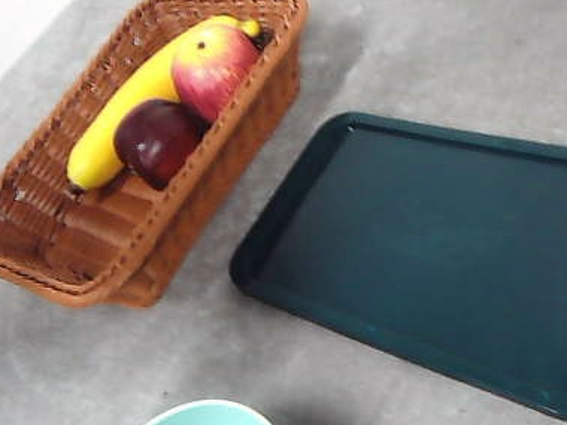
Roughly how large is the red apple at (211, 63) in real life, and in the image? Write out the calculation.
Real size ≈ 6.8 cm
Opposite edges: (183, 100), (239, 29)
Apparent size = √((239 − 183)² + (100 − 29)²) = 90 px
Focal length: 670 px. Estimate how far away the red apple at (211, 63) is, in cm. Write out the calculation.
Depth = focal length × real size / apparent size = 670 × 6.8 / 90 = 50.6 cm
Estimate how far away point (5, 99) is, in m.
0.751
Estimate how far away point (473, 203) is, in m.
0.426
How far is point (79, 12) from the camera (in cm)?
78.9
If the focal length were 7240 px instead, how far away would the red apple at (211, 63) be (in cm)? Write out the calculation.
Depth = focal length × real size / apparent size = 7240 × 6.8 / 90 = 547.0 cm
